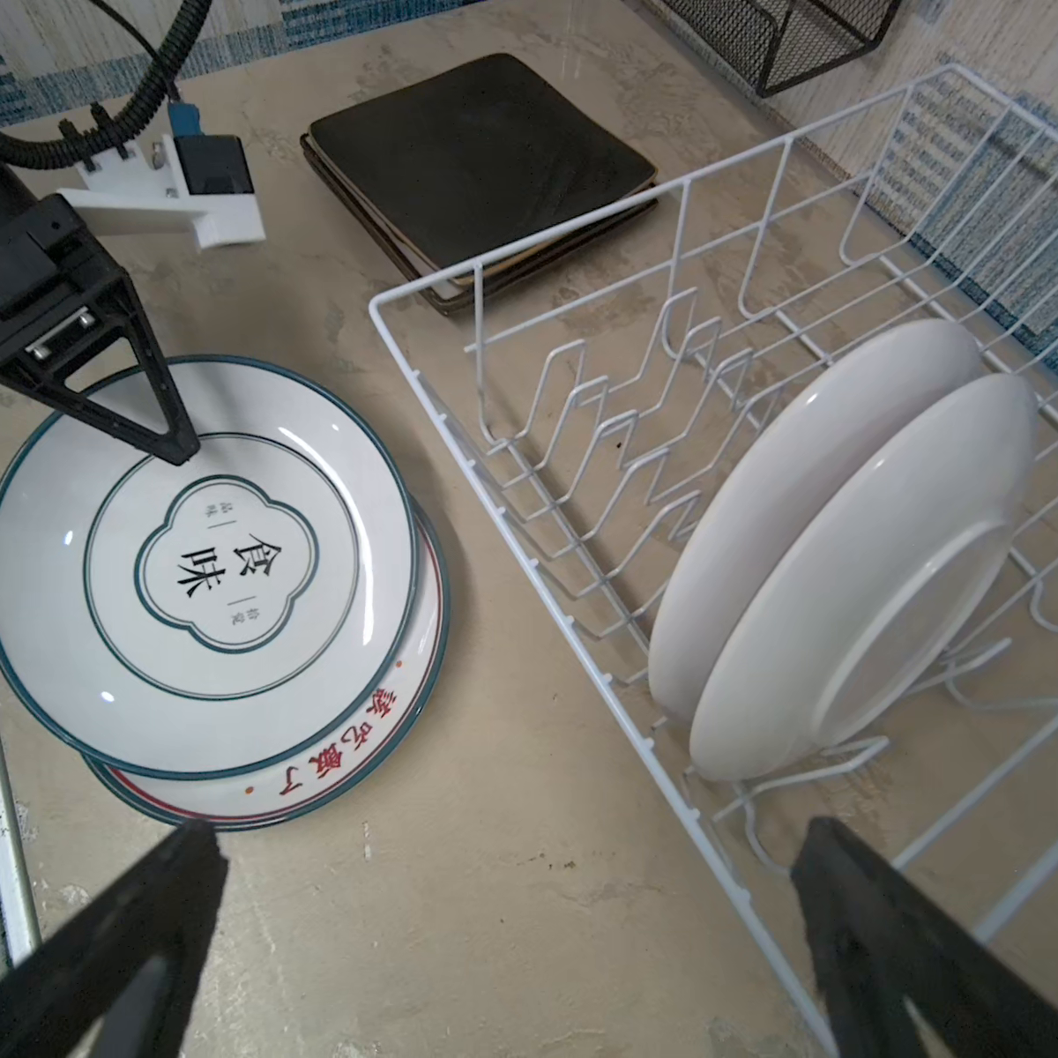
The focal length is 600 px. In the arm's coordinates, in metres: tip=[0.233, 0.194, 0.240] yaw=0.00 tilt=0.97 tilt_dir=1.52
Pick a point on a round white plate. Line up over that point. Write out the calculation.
Round white plate: at (194, 600)
Spot straight below the gripper: (474, 870)
Error right in the picture: about -0.158 m
Error up in the picture: about 0.123 m
Picture right, in the arm's axes = (cos(yaw), sin(yaw)) = (cos(0.00), sin(0.00)) = (1.000, 0.000)
Picture up, in the arm's axes = (-sin(yaw), cos(yaw)) = (0.000, 1.000)
Move = error right * picture right + error up * picture up = -0.158 * (1.000, 0.000) + 0.123 * (0.000, 1.000) = (-0.158, 0.123) m
New position = tip + move = (0.233, 0.194) + (-0.158, 0.123) = (0.075, 0.317) m
Distance to move = sqrt((-0.158)^2 + 0.123^2) = 0.200 m
Lined up before the move (within 0.02 m)? 0.200 >= 0.02, so no
